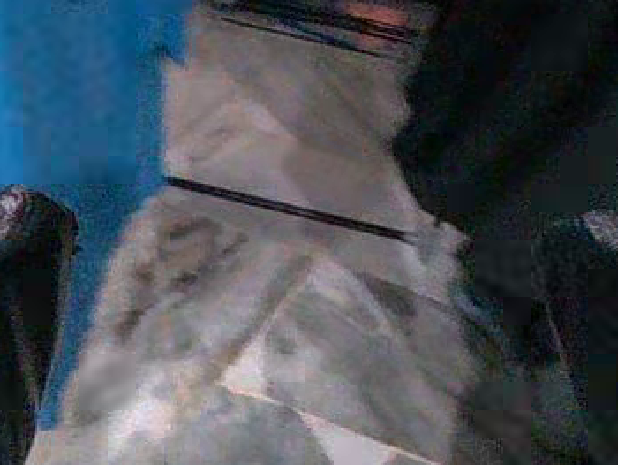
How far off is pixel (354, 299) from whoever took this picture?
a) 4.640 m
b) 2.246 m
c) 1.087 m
c
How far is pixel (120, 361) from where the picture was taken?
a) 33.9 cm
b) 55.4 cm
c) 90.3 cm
c
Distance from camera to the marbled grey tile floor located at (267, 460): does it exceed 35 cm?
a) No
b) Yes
b
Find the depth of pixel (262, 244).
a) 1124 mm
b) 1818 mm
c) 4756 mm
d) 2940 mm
a
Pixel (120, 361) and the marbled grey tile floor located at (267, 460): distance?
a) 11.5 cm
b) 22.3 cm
b
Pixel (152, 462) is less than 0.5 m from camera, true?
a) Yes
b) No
b
